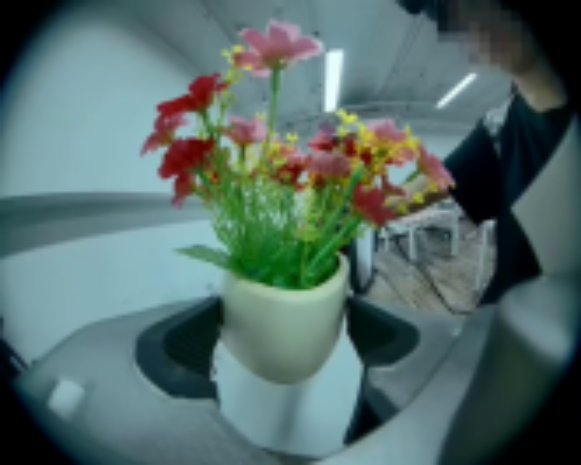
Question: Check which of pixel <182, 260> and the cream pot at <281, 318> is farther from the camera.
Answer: Pixel <182, 260>.

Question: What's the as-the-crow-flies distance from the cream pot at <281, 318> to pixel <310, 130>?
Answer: 13.1 ft.

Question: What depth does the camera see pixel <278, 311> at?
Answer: 0.3 ft.

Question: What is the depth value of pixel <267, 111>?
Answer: 6.4 ft.

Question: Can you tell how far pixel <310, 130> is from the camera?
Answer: 10.0 ft.

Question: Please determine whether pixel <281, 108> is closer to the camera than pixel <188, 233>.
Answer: Nope.

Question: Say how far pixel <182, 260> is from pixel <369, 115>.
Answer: 12.7 ft.

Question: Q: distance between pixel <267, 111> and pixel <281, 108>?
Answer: 1.7 ft.

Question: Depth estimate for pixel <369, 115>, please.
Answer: 7.1 ft.

